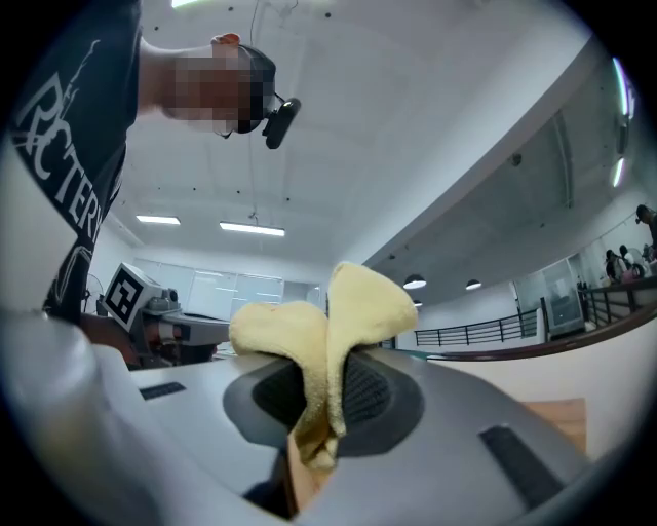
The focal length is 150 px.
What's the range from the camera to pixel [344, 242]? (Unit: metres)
Approx. 3.06 m

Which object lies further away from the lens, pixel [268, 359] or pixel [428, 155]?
Pixel [428, 155]

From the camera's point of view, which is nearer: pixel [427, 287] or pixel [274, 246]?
Pixel [274, 246]

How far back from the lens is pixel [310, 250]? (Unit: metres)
Approx. 3.89 m

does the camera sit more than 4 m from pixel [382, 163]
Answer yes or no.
No

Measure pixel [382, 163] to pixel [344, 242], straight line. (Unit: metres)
Approx. 1.60 m

